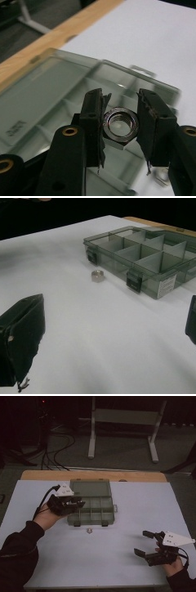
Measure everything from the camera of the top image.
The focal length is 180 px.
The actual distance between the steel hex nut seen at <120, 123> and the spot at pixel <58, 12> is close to two hundred four centimetres.
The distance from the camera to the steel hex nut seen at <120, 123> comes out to nine centimetres.
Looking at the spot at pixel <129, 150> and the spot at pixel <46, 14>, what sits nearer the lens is the spot at pixel <129, 150>.
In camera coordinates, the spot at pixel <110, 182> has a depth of twenty-one centimetres.
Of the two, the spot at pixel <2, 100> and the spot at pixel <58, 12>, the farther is the spot at pixel <58, 12>.
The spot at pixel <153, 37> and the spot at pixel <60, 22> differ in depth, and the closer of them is the spot at pixel <153, 37>.
